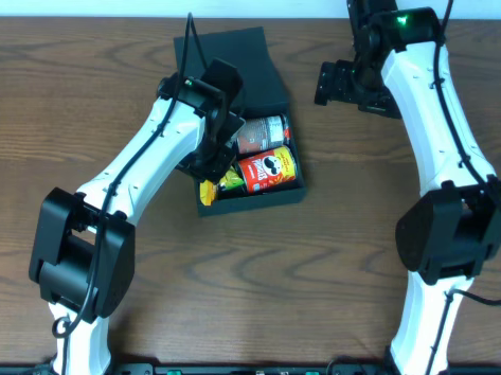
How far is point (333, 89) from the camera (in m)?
0.746
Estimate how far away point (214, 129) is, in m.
0.617
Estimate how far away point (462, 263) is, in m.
0.541
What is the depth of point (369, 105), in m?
0.740
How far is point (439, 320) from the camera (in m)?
0.599
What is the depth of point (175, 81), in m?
0.596
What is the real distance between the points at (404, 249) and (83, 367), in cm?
42.5
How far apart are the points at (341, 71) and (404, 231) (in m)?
0.302
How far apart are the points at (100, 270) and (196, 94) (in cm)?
24.2
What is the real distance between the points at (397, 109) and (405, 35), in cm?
21.5
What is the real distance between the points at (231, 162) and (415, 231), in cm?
31.8
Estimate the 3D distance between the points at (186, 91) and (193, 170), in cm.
19.0
